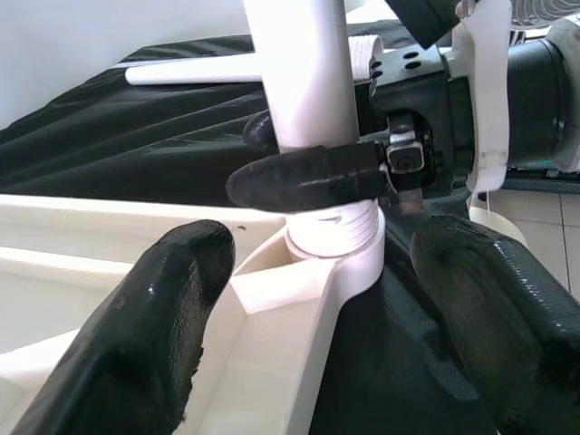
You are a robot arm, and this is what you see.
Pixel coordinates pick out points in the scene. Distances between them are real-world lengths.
### what is distance between the spot at pixel (159, 298) and the spot at pixel (395, 196)
10.0 centimetres.

### Which is nearer to us in this shot, the spot at pixel (159, 298) or the spot at pixel (327, 346)?
The spot at pixel (159, 298).

### Find the depth of the spot at pixel (369, 306).
21.1 centimetres.

